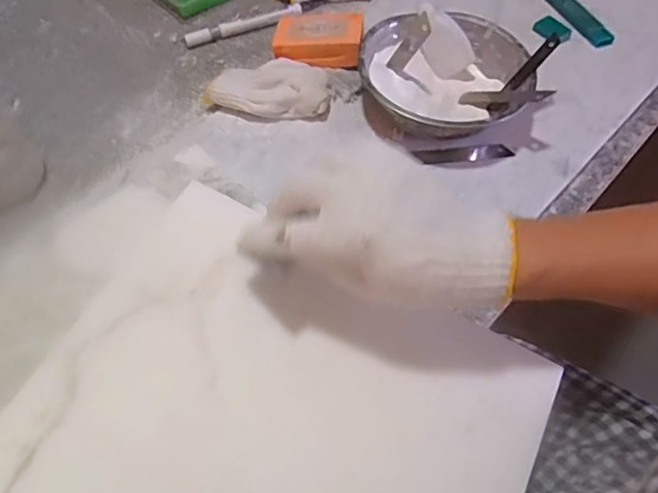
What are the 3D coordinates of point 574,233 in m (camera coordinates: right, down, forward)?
(0.138, -0.007, 0.327)

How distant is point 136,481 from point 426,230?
0.232 metres

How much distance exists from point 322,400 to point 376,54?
35.9cm

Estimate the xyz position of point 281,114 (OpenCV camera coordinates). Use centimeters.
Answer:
(-4.7, -13.1, 55.2)

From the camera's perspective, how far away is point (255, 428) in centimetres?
36.4

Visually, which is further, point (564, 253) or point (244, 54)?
point (244, 54)

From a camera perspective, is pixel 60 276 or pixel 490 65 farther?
pixel 490 65

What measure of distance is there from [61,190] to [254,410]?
0.286 meters

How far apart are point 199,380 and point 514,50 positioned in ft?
1.430

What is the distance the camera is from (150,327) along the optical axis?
37.0 cm

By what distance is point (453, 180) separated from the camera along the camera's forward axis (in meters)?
0.518

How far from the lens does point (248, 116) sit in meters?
0.550

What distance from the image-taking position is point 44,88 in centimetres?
58.0

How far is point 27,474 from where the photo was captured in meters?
0.318

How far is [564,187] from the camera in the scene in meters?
0.526

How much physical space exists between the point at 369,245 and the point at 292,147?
8.90 inches

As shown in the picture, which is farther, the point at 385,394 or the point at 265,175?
the point at 265,175

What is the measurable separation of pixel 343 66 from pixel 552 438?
0.395 m

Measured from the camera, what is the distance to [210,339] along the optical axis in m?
0.373

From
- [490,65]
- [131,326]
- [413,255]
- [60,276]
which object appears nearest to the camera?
[413,255]

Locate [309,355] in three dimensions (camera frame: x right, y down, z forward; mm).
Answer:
(-14, 74, 379)

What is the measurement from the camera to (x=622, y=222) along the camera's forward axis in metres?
0.340

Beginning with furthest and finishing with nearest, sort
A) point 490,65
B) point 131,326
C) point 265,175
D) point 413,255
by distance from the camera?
point 490,65 → point 265,175 → point 131,326 → point 413,255
